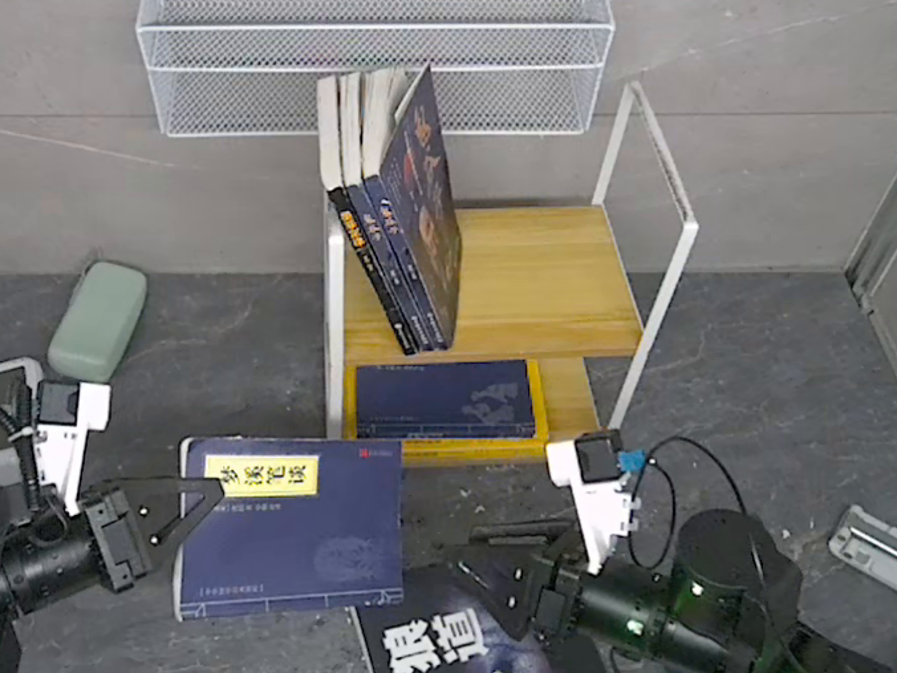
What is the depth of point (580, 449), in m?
0.655
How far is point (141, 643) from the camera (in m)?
0.923
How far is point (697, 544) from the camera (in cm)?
58.3
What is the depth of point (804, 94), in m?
1.070
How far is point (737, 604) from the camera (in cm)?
56.4
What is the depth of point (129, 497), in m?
0.658
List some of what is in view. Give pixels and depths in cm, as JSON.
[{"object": "black upright book on shelf", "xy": [328, 108], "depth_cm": 79.1}]
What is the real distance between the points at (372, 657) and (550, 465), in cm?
33.2
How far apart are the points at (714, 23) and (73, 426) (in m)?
0.782
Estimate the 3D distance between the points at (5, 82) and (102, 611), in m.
0.582
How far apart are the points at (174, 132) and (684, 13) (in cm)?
54.1
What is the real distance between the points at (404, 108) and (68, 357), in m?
0.526
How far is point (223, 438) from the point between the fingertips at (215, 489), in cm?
3.7
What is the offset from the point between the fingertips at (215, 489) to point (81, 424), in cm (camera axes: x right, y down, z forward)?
-8.3, -5.1, -5.3
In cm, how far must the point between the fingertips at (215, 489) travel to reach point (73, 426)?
11.5
